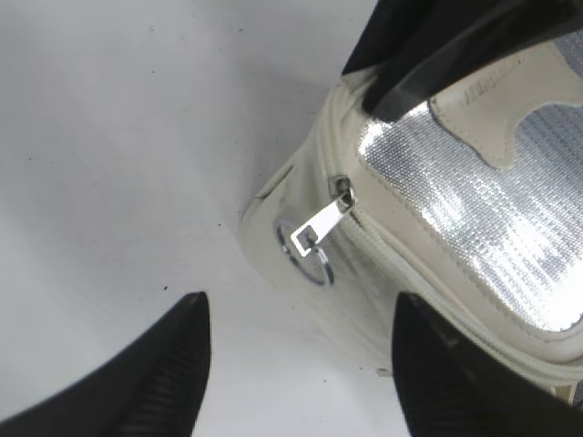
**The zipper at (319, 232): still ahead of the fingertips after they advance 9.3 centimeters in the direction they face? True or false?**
False.

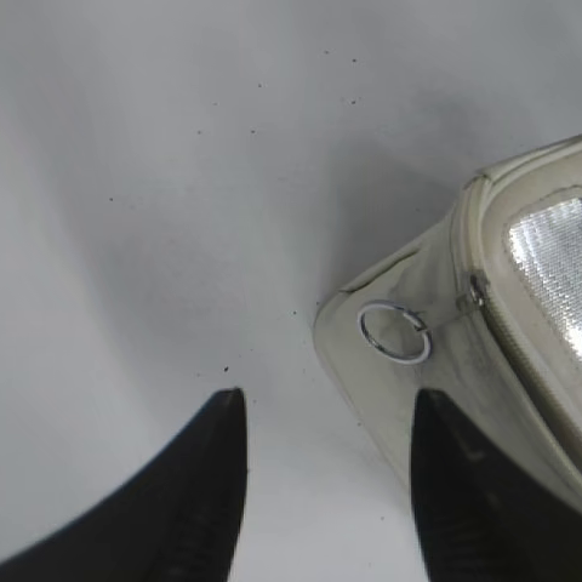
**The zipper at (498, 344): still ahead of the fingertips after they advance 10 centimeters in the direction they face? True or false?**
False.

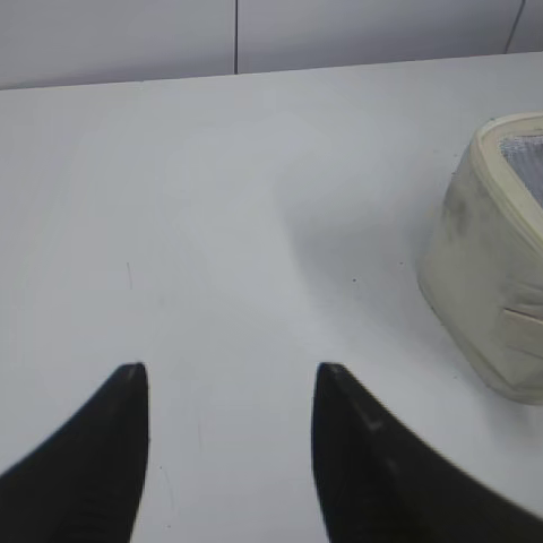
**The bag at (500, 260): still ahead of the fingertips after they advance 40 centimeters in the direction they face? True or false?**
False.

